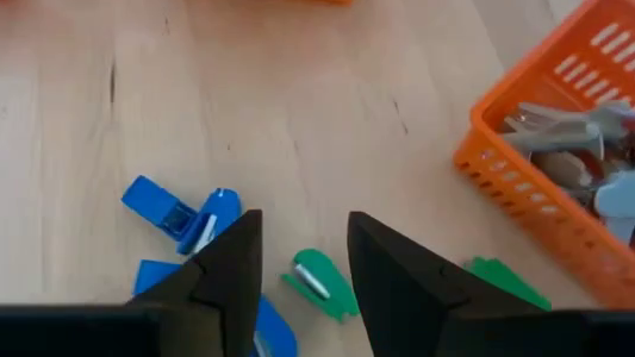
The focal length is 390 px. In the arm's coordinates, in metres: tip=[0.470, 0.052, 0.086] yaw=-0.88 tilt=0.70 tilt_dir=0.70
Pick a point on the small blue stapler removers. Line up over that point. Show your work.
Small blue stapler removers: at (174, 214)
Spot straight below the gripper: (297, 261)
Error right in the image ≈ -0.061 m
Error up in the image ≈ 0.022 m
Image right, in the arm's axes = (cos(yaw), sin(yaw)) = (cos(-0.88), sin(-0.88)) = (0.637, -0.771)
Image up, in the arm's axes = (-sin(yaw), cos(yaw)) = (0.771, 0.637)
Move = error right · image right + error up · image up = -0.061 · (0.637, -0.771) + 0.022 · (0.771, 0.637) = (-0.022, 0.061) m
New position = tip + move = (0.470, 0.052) + (-0.022, 0.061) = (0.448, 0.113) m
Distance to move = √((-0.022)² + 0.061²) = 0.065 m
Lined up already (within 0.02 m)? 0.065 ≥ 0.02, so no
